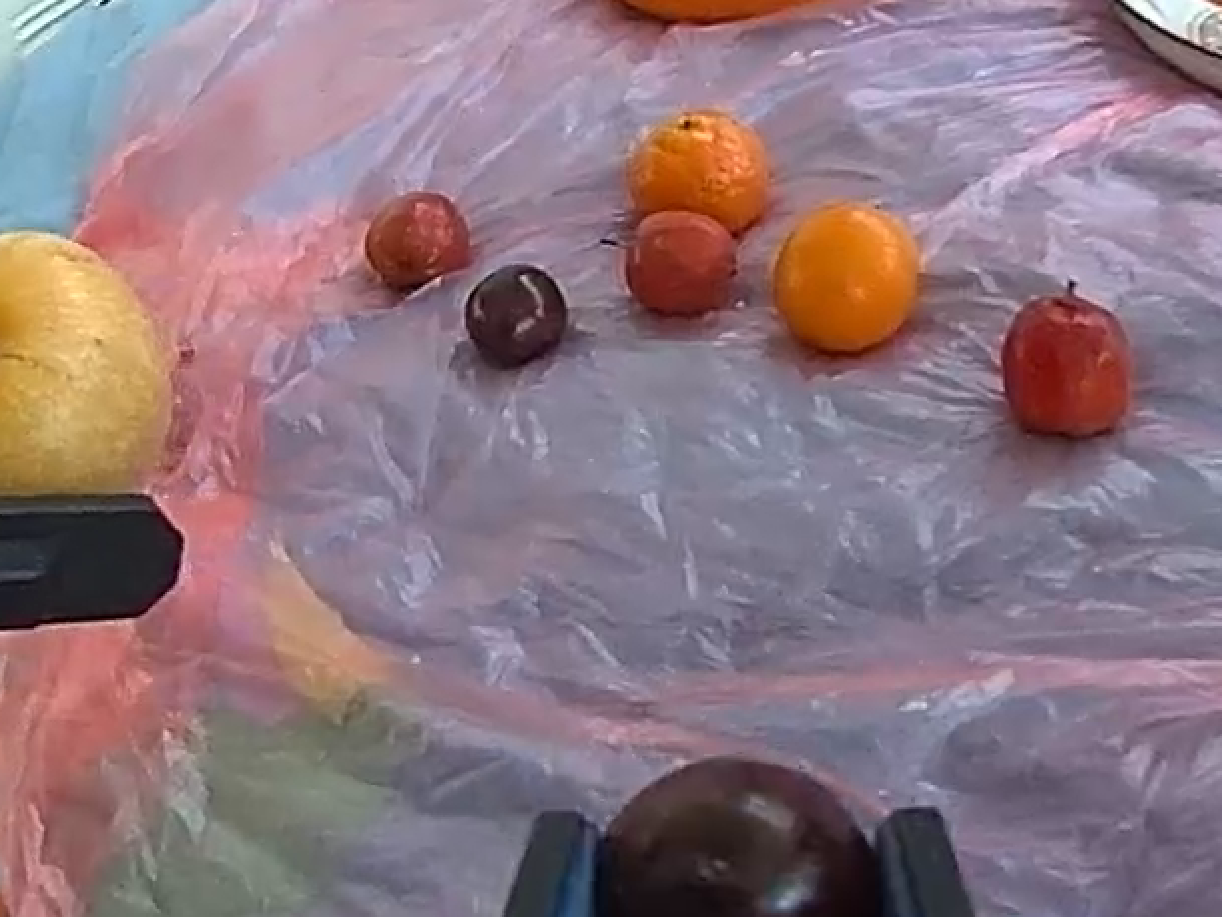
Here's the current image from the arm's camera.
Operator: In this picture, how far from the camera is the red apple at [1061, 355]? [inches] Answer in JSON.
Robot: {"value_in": 11.4}
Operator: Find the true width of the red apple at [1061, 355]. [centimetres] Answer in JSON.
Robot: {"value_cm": 3.2}
